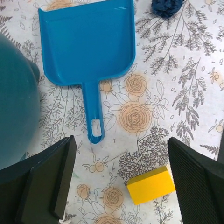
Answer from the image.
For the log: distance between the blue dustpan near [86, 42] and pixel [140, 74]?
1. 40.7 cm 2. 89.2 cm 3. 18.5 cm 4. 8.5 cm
4. 8.5 cm
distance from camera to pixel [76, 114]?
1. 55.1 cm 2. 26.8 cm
2. 26.8 cm
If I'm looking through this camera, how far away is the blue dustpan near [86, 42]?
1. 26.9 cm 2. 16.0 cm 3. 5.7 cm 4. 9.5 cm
1. 26.9 cm
